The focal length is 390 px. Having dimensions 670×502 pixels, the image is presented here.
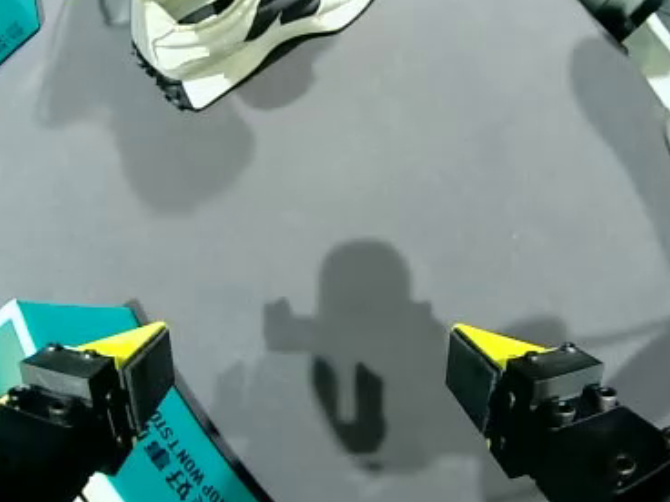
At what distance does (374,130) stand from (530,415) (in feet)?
0.945

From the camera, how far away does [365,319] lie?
0.981ft

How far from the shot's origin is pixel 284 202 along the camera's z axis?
0.310 meters

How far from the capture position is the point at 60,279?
298mm

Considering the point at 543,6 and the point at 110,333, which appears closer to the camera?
the point at 110,333

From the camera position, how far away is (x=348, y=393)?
0.291 m

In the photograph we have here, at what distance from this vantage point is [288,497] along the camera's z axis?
10.95 inches

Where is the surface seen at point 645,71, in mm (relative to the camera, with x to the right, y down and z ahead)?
(696, -359, 573)

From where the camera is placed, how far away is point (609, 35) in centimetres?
33.8

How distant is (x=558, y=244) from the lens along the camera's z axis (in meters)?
0.307

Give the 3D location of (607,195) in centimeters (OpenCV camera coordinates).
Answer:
(27.3, -4.4, 31.3)

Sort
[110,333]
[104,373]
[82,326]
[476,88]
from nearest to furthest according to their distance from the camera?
[104,373], [82,326], [110,333], [476,88]

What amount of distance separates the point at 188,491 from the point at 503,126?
38.9 cm

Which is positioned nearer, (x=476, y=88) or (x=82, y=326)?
(x=82, y=326)

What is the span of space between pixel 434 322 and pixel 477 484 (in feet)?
0.530

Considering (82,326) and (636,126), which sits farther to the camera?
(636,126)

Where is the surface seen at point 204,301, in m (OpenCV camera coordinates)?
(-0.105, 0.043, 0.299)

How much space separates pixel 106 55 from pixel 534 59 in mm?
468

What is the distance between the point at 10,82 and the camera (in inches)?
12.76

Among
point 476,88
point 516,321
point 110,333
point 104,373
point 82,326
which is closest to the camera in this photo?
point 104,373

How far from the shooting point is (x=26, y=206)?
306 millimetres

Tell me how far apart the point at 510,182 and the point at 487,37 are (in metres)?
0.161

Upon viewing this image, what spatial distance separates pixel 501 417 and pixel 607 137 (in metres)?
0.379
